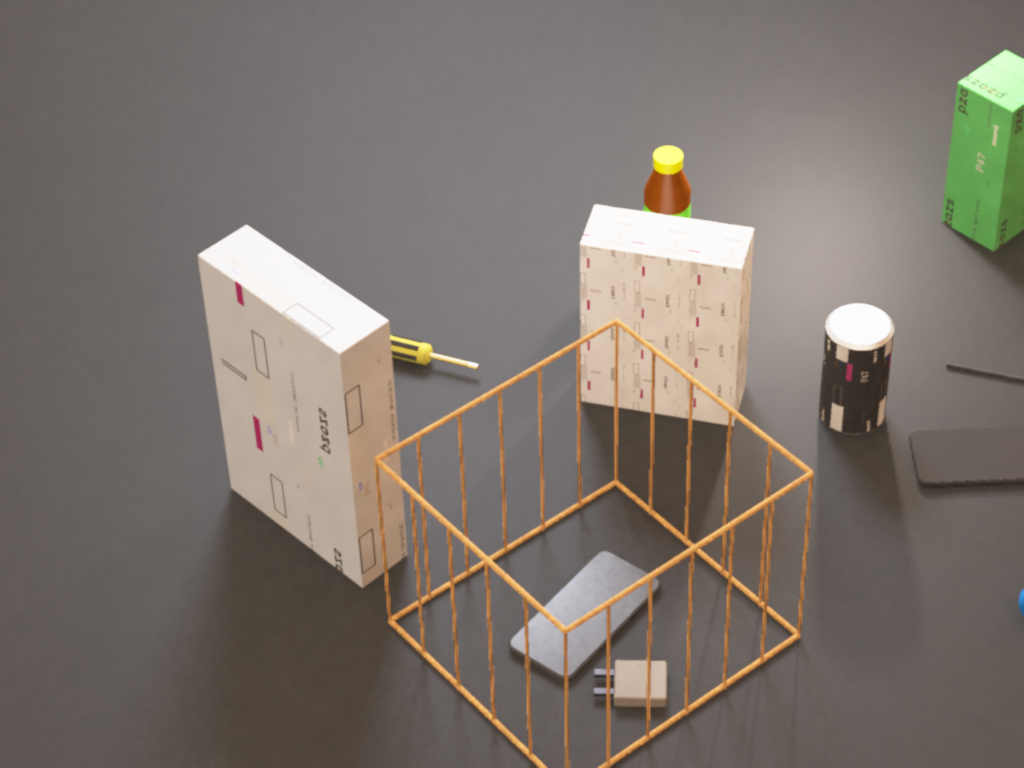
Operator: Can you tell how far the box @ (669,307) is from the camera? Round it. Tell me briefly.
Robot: Maybe 2.4 meters.
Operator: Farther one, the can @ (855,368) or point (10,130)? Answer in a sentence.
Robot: That would be point (10,130).
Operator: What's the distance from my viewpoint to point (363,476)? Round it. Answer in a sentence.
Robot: Its depth is about 2.3 meters.
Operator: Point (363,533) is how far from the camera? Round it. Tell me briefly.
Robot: About 2.3 meters from the camera.
